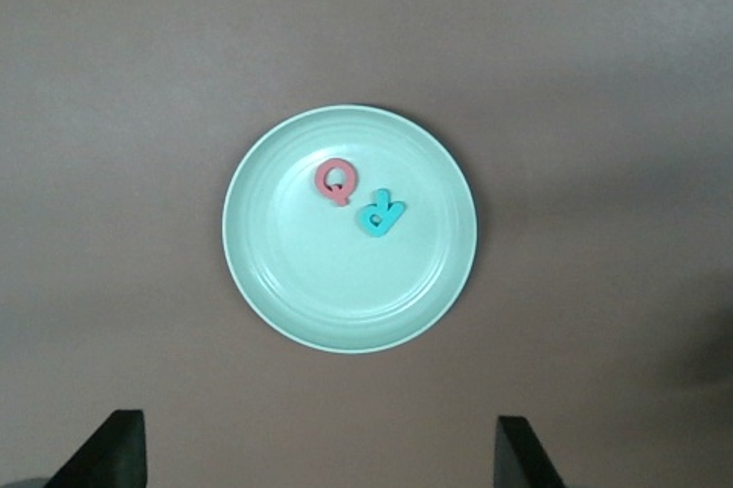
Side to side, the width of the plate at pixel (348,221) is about 19.9 cm.
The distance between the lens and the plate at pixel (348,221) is 48.5 cm.
